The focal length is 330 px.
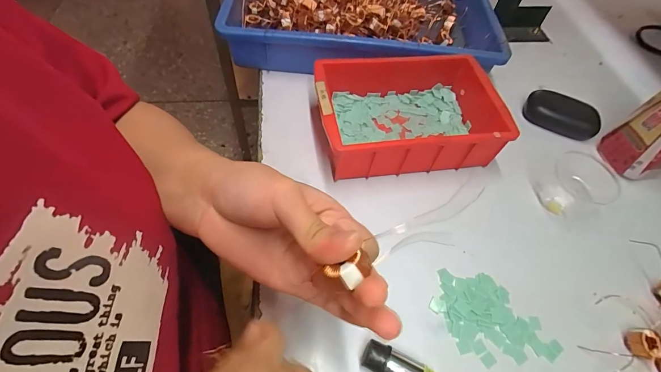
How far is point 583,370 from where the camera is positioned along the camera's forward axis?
0.892 ft

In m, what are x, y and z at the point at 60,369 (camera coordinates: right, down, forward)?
(-0.129, 0.088, 0.156)

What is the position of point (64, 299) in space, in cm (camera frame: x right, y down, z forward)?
(-13.2, 5.6, 16.2)

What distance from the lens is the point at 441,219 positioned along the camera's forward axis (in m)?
0.348

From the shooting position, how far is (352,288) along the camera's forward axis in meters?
0.160

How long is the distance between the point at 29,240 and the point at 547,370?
36.7cm

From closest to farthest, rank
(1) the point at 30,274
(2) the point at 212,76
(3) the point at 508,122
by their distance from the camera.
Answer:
(1) the point at 30,274 < (3) the point at 508,122 < (2) the point at 212,76

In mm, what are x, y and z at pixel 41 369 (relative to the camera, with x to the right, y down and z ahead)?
(-134, 85, 151)

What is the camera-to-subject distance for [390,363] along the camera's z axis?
250 millimetres

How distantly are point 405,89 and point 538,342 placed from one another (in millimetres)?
307

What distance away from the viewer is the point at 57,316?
0.522ft

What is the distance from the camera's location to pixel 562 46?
0.539 meters

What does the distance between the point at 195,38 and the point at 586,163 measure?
5.460 ft

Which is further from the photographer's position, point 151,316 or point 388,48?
point 388,48

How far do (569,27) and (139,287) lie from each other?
0.736m

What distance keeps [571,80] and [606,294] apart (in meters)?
0.346

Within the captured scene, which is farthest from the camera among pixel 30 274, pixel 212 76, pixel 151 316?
pixel 212 76

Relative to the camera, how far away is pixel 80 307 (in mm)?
167

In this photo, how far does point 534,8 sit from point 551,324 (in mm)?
496

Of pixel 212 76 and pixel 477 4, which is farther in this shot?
pixel 212 76

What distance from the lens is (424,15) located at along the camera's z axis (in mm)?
520

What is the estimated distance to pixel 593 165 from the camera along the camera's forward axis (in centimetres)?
36.0

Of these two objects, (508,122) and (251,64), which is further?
(251,64)
